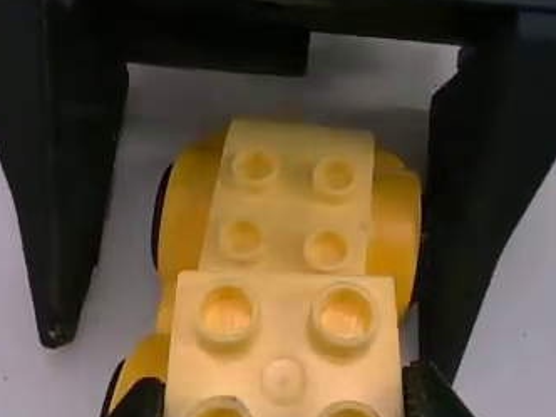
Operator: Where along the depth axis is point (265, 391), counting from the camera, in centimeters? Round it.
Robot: I'd say 9 cm.
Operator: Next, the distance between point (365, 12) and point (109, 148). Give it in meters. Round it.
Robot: Looks like 0.07 m.
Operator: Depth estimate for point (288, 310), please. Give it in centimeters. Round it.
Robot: The camera is 10 cm from point (288, 310).
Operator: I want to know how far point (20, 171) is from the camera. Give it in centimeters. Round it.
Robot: 13 cm.
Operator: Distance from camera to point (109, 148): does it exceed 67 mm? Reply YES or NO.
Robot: YES
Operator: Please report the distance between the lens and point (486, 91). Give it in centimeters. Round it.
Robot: Around 12 cm.
